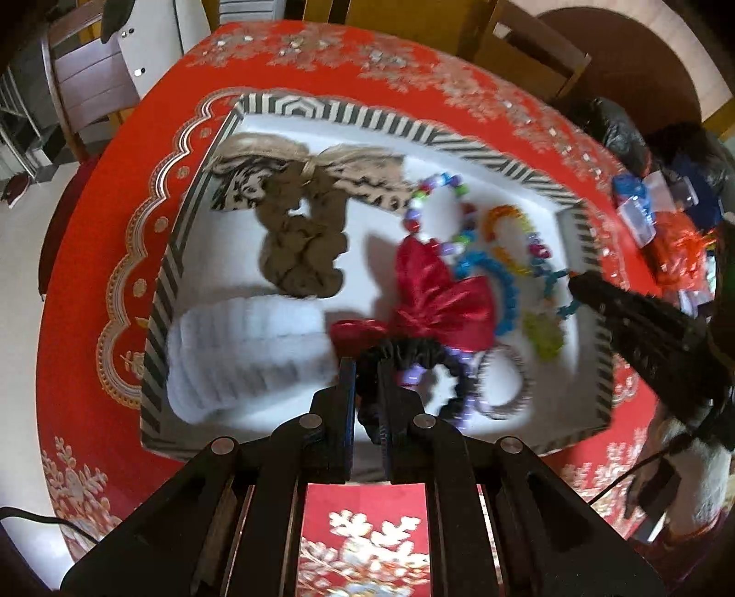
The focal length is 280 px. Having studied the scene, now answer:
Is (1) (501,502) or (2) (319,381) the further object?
(2) (319,381)

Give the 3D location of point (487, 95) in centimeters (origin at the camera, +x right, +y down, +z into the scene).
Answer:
(17.8, -29.5, 30.0)

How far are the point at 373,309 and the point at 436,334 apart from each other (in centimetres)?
4.0

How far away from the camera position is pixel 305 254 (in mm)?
142

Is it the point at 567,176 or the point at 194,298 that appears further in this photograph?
the point at 567,176

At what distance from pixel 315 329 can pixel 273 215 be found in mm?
72

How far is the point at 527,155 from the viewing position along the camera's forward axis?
0.274m

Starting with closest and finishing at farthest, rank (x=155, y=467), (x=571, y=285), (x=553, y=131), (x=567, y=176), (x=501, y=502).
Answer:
(x=501, y=502), (x=155, y=467), (x=571, y=285), (x=567, y=176), (x=553, y=131)

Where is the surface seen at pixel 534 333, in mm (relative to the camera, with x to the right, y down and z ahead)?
(134, 26, 193)

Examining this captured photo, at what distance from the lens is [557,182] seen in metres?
0.281

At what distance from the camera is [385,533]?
133mm

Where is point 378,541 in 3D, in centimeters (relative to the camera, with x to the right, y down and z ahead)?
(0.9, 15.2, 13.1)

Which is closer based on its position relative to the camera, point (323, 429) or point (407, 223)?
point (323, 429)

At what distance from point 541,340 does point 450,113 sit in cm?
25.0

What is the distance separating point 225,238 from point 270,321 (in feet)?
0.240

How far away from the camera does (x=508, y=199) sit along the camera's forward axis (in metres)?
0.228

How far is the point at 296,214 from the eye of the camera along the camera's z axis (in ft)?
0.558

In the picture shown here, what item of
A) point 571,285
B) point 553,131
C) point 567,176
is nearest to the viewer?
point 571,285

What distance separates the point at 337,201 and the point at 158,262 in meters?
0.120

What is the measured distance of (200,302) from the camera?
142 mm

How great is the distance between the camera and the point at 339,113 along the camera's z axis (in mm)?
171

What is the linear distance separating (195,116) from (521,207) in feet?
1.019

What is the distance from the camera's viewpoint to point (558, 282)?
0.221 m
